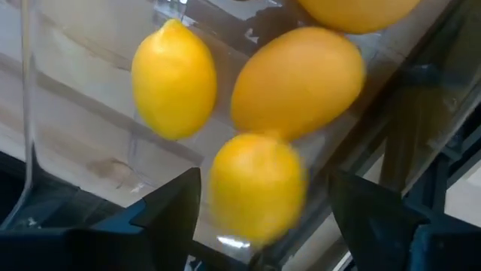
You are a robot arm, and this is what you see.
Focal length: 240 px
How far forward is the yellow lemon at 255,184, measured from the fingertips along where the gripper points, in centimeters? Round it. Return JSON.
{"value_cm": 1}
